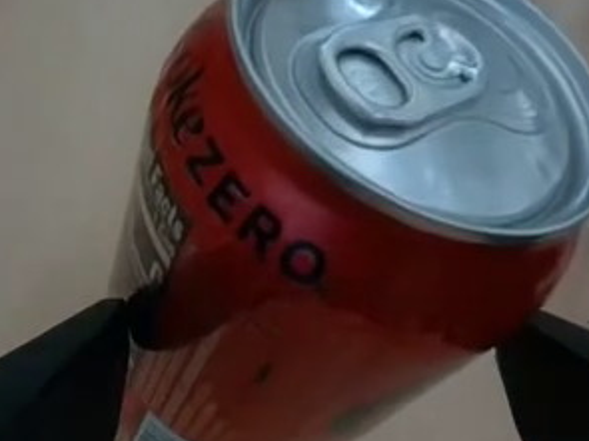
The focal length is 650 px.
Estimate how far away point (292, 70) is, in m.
0.08
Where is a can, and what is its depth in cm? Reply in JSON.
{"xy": [376, 162], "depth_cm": 7.6}
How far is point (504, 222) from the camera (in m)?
0.08
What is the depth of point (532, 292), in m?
0.08
